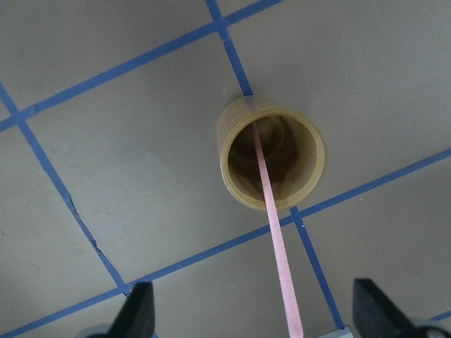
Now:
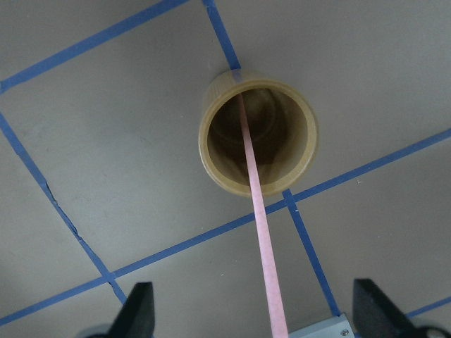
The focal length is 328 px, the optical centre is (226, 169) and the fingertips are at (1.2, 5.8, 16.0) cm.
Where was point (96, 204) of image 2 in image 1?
[116, 218]
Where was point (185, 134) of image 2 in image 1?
[201, 153]
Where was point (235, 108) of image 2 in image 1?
[249, 131]
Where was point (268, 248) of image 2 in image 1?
[283, 257]
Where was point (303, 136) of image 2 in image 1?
[312, 157]
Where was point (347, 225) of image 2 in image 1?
[350, 240]
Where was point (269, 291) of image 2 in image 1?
[285, 294]
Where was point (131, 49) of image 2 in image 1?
[154, 77]
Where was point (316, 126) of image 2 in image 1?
[324, 148]
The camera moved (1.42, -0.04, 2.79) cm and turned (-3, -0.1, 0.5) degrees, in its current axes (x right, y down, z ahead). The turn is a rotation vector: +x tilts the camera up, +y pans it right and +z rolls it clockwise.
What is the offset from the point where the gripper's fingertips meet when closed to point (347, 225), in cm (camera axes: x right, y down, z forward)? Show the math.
Same point in image 1: (350, 240)
Lens distortion: small
Without the rotation = (350, 240) rotated by (3, 0.1, -0.5) degrees = (350, 221)
Shift in y = 221 - 225 = -4 px, too small to triangulate
Depth by eye ≈ 39.5 cm
Right of the camera = (x - centre x) × depth / focal length = (347 - 226) × 39.5 / 328 = 14.6 cm
Down from the camera = (y - centre y) × depth / focal length = (225 - 169) × 39.5 / 328 = 6.7 cm
Offset = (right, down, depth) - fingertips = (14.6, 6.7, 39.5) - (1.2, 5.8, 16.0) = (13.4, 0.9, 23.5) cm
Is that point where the fingertips would close? no
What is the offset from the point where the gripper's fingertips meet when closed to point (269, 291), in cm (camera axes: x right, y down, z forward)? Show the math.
Same point in image 1: (285, 294)
Lens distortion: small
Without the rotation = (285, 294) rotated by (3, 0.1, -0.5) degrees = (286, 274)
Shift in x = 286 - 269 = 17 px
Pixels from centre = 286 - 226 = 60 px
Depth = (focal length × move right - pixels from centre × move ahead) / shift = (328 × 1.42 - 60 × 2.79) / 17 = (465.76 - 167.4) / 17 = 298.36 / 17 = 17.6 cm
Right of the camera = (x - centre x) × depth / focal length = (269 - 226) × 17.6 / 328 = 2.3 cm
Down from the camera = (y - centre y) × depth / focal length = (291 - 169) × 17.6 / 328 = 6.5 cm
Offset = (right, down, depth) - fingertips = (2.3, 6.5, 17.6) - (1.2, 5.8, 16.0) = (1.1, 0.7, 1.6) cm
Is that point where the fingertips would close? maybe
